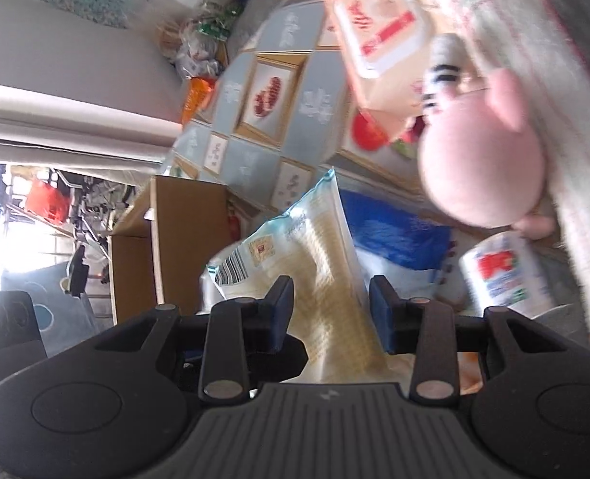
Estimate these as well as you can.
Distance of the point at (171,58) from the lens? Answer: I'd estimate 169.6 cm.
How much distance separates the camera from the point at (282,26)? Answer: Close to 45.7 cm.
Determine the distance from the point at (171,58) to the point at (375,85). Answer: Just about 181.2 cm.
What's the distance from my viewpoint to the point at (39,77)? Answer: 119.9 cm.
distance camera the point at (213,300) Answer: Its depth is about 36.6 cm.
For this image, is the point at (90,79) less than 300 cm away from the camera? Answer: yes
